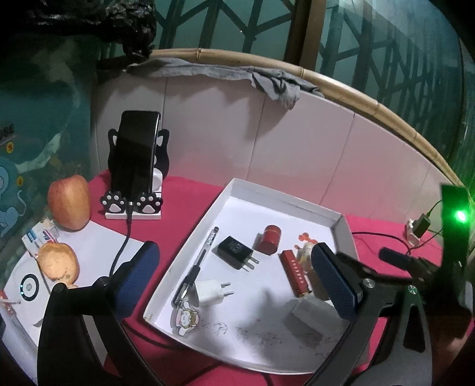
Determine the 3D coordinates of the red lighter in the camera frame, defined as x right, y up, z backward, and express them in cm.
[8.5, -11.1, -23.0]

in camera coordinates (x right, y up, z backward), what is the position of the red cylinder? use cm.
[5.0, -6.5, -25.9]

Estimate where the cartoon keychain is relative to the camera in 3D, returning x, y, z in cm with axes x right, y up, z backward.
[-5.3, -13.7, -16.0]

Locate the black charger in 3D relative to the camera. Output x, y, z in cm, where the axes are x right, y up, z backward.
[0.2, -7.7, -23.5]

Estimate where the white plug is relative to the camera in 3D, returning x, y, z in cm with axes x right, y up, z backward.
[-2.7, -10.5, -17.4]

